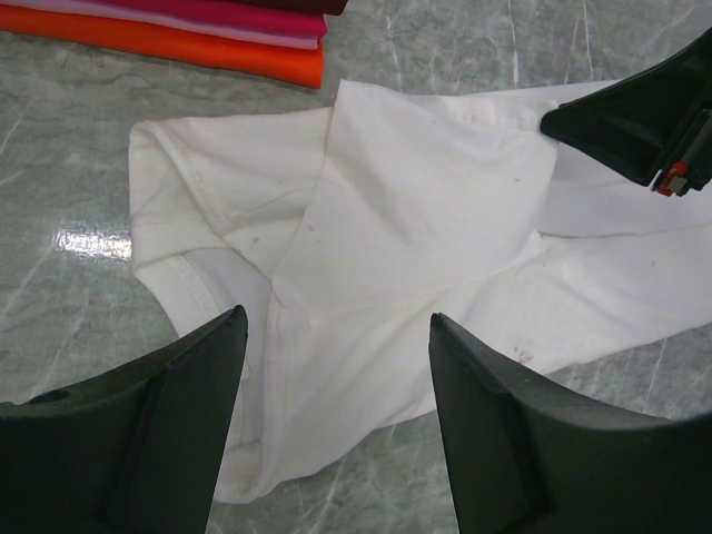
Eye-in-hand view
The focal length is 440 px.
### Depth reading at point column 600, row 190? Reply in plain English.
I'd estimate 0.425 m.

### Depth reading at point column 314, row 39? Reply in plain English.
I'd estimate 0.294 m.

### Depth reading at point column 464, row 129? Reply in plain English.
I'd estimate 0.309 m.

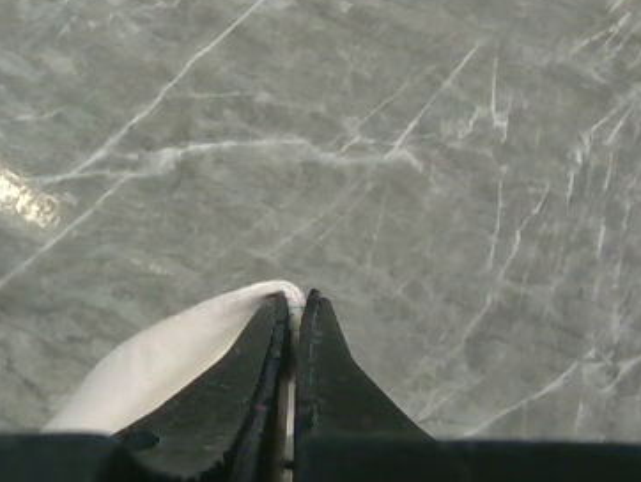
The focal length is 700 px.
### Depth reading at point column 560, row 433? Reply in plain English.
I'd estimate 0.421 m.

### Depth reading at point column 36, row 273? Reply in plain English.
I'd estimate 0.364 m.

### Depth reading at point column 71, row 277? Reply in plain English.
I'd estimate 0.368 m.

